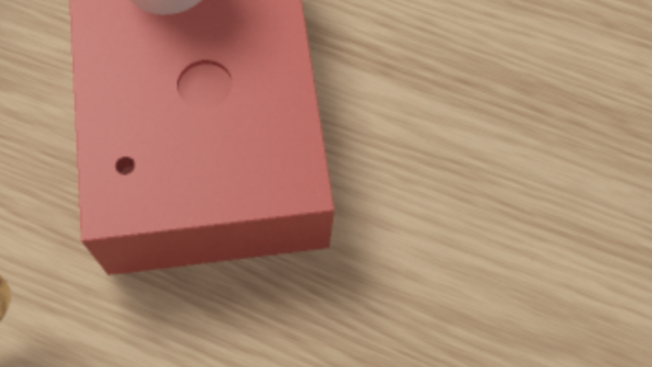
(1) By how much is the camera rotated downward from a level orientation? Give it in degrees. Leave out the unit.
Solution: 67
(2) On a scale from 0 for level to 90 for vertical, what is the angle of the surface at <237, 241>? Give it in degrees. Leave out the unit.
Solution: 90
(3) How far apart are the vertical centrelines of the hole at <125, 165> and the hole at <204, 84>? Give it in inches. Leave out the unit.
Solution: 1.8
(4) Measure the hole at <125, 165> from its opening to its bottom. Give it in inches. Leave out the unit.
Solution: 0.4
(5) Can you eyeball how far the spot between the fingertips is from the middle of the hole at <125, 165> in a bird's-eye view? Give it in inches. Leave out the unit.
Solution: 5.2
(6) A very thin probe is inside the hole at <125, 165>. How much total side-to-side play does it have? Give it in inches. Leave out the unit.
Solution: 0.3
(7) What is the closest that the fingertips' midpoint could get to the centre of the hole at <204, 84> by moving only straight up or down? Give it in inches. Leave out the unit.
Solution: 6.2
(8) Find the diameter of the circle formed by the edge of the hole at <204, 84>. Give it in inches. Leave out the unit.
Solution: 0.9
